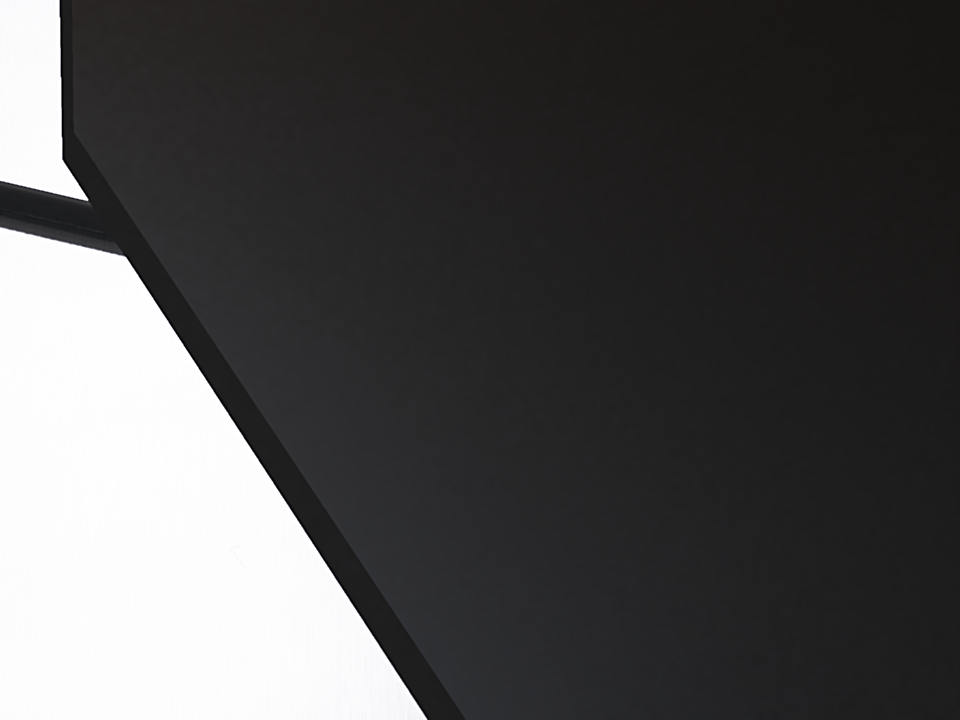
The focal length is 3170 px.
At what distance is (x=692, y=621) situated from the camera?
371 mm

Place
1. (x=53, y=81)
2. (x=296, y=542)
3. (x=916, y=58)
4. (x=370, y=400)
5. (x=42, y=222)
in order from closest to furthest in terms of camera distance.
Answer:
(x=916, y=58) < (x=370, y=400) < (x=296, y=542) < (x=42, y=222) < (x=53, y=81)

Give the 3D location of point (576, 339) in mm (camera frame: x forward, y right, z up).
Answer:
(386, 12, 2)

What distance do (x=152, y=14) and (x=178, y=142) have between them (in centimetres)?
2.1

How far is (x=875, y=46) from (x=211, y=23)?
0.20 metres

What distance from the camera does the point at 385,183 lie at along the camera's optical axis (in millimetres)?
435

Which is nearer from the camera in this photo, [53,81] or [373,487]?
[373,487]

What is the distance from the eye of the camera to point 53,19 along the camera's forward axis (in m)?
0.79

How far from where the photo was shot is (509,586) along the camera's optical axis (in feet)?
1.38

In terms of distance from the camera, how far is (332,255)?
0.46 m

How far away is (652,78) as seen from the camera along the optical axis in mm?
353

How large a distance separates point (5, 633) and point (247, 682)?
0.05 metres

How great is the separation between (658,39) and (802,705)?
75 mm

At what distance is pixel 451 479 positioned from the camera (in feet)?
1.42

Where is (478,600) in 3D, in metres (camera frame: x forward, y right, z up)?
(0.433, 0.000, -0.033)

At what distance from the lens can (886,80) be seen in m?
0.31

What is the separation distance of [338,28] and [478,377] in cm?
5.7

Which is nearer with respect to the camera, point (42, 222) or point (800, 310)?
point (800, 310)

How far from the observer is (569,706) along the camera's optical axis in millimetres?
410

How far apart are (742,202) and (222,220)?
0.18m

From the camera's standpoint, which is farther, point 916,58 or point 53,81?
point 53,81

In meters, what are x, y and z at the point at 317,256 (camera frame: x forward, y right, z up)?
(0.466, -0.024, 0.015)

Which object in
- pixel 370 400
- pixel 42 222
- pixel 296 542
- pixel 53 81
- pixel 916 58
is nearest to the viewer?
pixel 916 58
